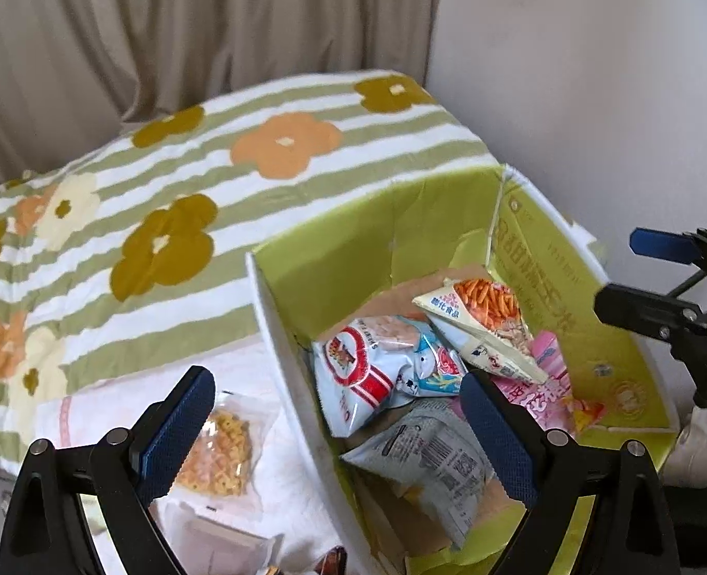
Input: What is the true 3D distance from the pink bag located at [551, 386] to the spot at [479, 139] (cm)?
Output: The distance from the pink bag located at [551, 386] to the spot at [479, 139] is 73.6 centimetres.
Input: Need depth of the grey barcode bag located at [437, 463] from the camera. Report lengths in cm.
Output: The grey barcode bag located at [437, 463] lies at roughly 18.9 centimetres from the camera.
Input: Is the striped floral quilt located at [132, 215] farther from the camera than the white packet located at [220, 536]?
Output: yep
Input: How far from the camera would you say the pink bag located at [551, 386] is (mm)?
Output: The z-distance from the camera to the pink bag located at [551, 386] is 215 millimetres.
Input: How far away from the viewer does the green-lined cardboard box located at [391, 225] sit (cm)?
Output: The distance between the lens and the green-lined cardboard box located at [391, 225] is 27.2 centimetres.
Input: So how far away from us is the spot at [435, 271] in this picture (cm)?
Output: Along the camera's viewing axis, the spot at [435, 271] is 33.1 centimetres out.
